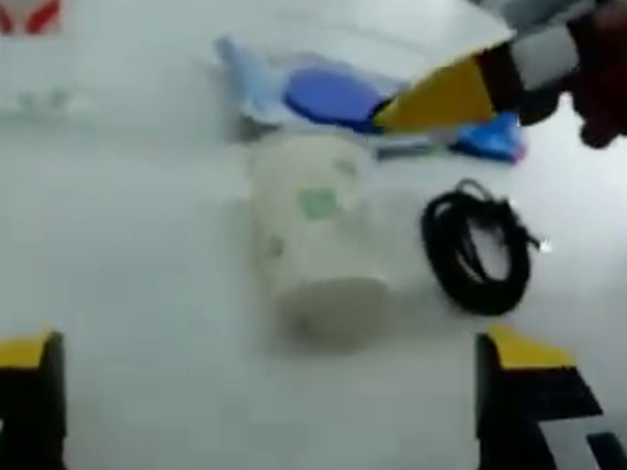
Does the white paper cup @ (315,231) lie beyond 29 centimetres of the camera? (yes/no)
no
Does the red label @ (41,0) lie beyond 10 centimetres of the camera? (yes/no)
yes
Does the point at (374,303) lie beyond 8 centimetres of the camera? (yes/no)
yes
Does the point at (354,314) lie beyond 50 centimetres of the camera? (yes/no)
no
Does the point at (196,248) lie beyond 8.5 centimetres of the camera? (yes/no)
yes
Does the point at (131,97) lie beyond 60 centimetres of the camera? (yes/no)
no
